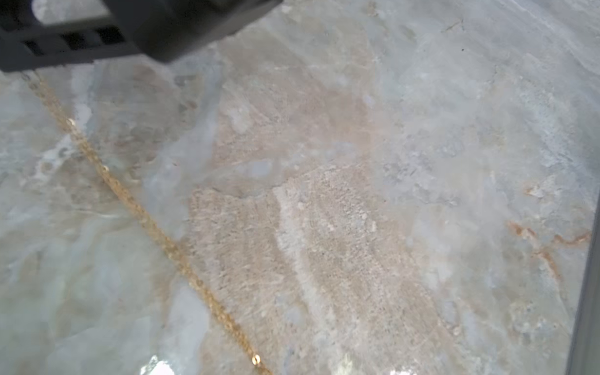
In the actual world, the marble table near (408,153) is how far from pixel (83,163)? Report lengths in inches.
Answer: Looks like 5.5 in.
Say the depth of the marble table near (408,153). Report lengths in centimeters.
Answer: Maybe 16.3 cm.
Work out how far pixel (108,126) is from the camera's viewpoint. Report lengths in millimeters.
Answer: 133 mm or so.
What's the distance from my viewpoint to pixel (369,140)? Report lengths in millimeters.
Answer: Pixel (369,140) sits about 161 mm away.
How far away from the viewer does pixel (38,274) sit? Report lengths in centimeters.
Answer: Its depth is about 10.1 cm.
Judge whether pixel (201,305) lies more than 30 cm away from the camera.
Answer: No
